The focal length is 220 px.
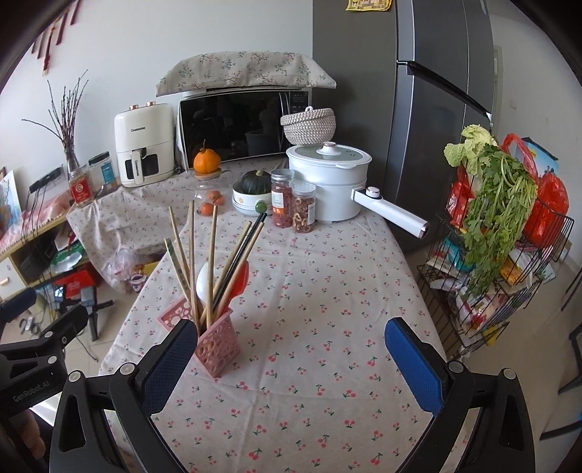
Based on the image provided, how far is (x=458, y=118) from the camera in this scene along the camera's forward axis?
1.947 ft

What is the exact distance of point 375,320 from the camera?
364mm

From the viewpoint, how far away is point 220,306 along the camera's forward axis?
0.831ft

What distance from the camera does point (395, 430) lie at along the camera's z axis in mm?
206

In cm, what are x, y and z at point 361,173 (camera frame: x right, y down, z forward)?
(17.3, -21.0, 52.4)

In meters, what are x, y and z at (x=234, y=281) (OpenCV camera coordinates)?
(-0.065, 0.028, 0.244)

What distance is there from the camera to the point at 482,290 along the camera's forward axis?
31.0cm

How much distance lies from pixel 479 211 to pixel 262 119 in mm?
686

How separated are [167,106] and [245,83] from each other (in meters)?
0.290

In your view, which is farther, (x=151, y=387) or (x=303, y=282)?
(x=303, y=282)

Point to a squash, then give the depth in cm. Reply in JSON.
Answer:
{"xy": [253, 191], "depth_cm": 60.0}

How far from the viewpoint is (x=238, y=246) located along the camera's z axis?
9.48 inches

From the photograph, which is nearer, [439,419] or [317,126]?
[439,419]

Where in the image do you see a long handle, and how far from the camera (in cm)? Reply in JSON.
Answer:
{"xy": [393, 213], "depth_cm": 46.8}

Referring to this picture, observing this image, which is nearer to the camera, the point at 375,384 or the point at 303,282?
the point at 375,384

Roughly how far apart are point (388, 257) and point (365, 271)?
0.087 metres

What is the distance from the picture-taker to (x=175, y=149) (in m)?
0.684

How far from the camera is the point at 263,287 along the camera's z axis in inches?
16.89

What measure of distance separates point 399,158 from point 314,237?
0.400m
